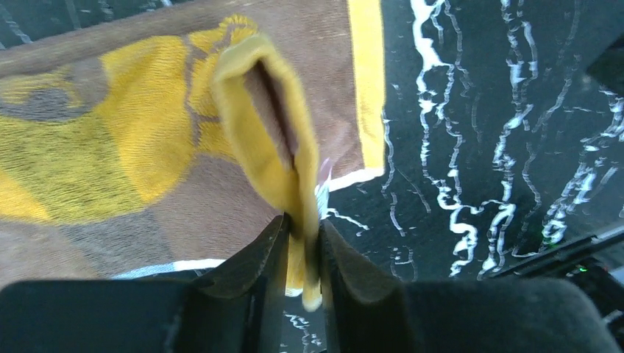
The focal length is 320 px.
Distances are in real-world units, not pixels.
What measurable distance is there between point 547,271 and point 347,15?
1.263ft

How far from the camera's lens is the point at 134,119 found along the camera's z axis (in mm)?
150

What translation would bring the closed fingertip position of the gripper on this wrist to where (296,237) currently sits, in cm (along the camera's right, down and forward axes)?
(-0.2, 0.7, -0.7)

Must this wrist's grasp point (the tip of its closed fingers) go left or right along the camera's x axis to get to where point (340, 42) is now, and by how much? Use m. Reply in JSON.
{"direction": "right", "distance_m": 0.020}

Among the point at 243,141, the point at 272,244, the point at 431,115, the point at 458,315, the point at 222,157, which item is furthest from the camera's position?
the point at 431,115

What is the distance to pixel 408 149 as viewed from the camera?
22.2 centimetres

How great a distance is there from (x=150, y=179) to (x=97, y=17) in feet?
0.258

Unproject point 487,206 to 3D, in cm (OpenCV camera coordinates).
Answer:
(16.2, 2.4, 28.2)

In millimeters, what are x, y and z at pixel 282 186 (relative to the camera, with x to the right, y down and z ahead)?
(-11, 3, 154)

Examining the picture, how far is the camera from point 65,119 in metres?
0.139

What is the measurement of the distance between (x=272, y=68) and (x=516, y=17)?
151 millimetres

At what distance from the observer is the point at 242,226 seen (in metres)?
0.204

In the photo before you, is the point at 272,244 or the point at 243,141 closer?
the point at 272,244

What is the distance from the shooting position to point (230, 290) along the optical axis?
62mm

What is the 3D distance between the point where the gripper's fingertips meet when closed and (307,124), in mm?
53

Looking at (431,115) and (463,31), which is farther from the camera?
(431,115)

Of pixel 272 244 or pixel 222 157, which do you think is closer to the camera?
pixel 272 244

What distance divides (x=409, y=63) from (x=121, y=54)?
5.90 inches

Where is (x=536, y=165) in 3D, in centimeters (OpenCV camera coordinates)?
(19.6, -1.2, 26.8)

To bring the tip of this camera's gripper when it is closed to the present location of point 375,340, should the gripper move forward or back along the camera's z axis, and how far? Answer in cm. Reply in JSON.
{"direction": "back", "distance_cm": 9.5}

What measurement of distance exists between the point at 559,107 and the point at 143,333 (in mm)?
298

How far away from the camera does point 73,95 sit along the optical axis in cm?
13.6

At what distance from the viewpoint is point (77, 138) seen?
0.479 ft

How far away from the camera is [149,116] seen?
0.152 meters

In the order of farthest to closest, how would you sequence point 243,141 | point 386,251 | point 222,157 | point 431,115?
point 386,251 > point 431,115 > point 222,157 > point 243,141

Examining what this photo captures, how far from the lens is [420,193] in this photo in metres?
0.250

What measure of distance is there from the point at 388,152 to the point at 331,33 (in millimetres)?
90
